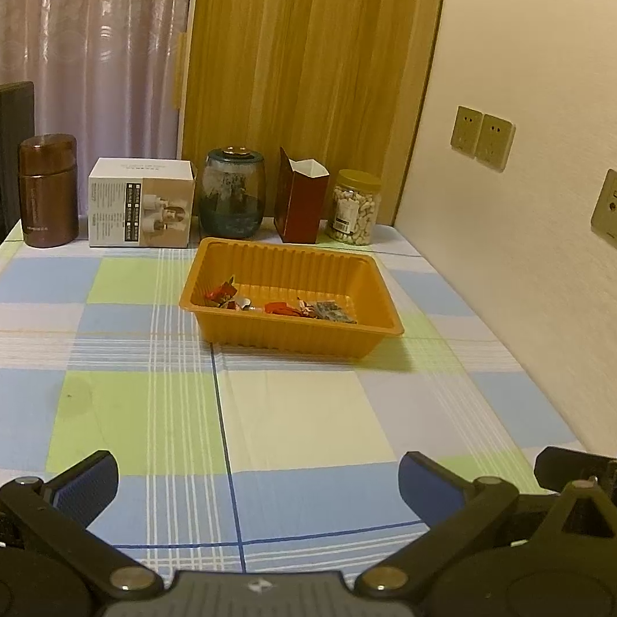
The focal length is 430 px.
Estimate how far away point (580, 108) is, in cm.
41.5
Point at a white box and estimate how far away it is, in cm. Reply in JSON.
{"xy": [140, 204], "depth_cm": 70.4}
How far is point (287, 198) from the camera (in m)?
0.787
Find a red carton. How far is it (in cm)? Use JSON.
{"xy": [300, 199], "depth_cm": 77.7}
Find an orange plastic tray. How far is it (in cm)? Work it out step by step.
Pixel: (362, 343)
Endpoints: (183, 289), (395, 311)
Size in pixels = sqrt((395 - 183)**2 + (311 - 289)**2) = 213 px
Real size ~ 27.8 cm
Distance = focal length * real size / size in pixels = 430 * 27.8 / 213 = 56.1 cm
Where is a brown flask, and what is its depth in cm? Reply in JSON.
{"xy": [48, 193], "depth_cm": 66.2}
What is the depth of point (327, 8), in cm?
65.5
